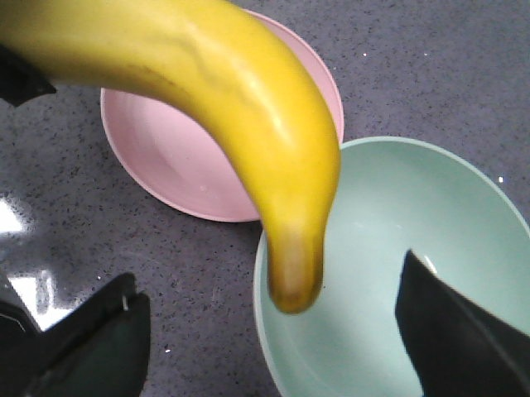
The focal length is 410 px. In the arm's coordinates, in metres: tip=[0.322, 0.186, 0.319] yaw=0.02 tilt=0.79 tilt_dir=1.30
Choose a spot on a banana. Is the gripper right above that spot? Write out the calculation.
Banana: pixel (201, 57)
Where the gripper would land: (260, 306)
Gap right in the picture ~ -0.025 m
Gap up in the picture ~ 0.070 m
Picture right, in the arm's axes = (cos(yaw), sin(yaw)) = (cos(0.02), sin(0.02)) = (1.000, 0.020)
Picture up, in the arm's axes = (-sin(yaw), cos(yaw)) = (-0.020, 1.000)
Move = gap right * picture right + gap up * picture up = -0.025 * (1.000, 0.020) + 0.070 * (-0.020, 1.000) = (-0.026, 0.070) m
Target = tip + move = (0.322, 0.186) + (-0.026, 0.070) = (0.296, 0.256) m
Length of the move = sqrt((-0.026)**2 + 0.070**2) = 0.075 m
Lined up (within 0.02 m)? 0.075 >= 0.02, so no
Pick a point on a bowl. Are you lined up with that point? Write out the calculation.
Bowl: pixel (407, 194)
Where the gripper would land: (260, 306)
Gap right in the picture ~ 0.149 m
Gap up in the picture ~ 0.098 m
Picture right, in the arm's axes = (cos(yaw), sin(yaw)) = (cos(0.02), sin(0.02)) = (1.000, 0.020)
Picture up, in the arm's axes = (-sin(yaw), cos(yaw)) = (-0.020, 1.000)
Move = gap right * picture right + gap up * picture up = 0.149 * (1.000, 0.020) + 0.098 * (-0.020, 1.000) = (0.147, 0.101) m
Target = tip + move = (0.322, 0.186) + (0.147, 0.101) = (0.469, 0.287) m
Length of the move = sqrt(0.147**2 + 0.101**2) = 0.178 m
Lined up (within 0.02 m)? 0.178 >= 0.02, so no
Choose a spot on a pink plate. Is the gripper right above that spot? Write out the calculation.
Pink plate: pixel (162, 148)
Where the gripper would land: (260, 306)
Gap right in the picture ~ -0.035 m
Gap up in the picture ~ 0.142 m
Picture right, in the arm's axes = (cos(yaw), sin(yaw)) = (cos(0.02), sin(0.02)) = (1.000, 0.020)
Picture up, in the arm's axes = (-sin(yaw), cos(yaw)) = (-0.020, 1.000)
Move = gap right * picture right + gap up * picture up = -0.035 * (1.000, 0.020) + 0.142 * (-0.020, 1.000) = (-0.038, 0.141) m
Target = tip + move = (0.322, 0.186) + (-0.038, 0.141) = (0.284, 0.327) m
Length of the move = sqrt((-0.038)**2 + 0.141**2) = 0.146 m
Lined up (within 0.02 m)? 0.146 >= 0.02, so no
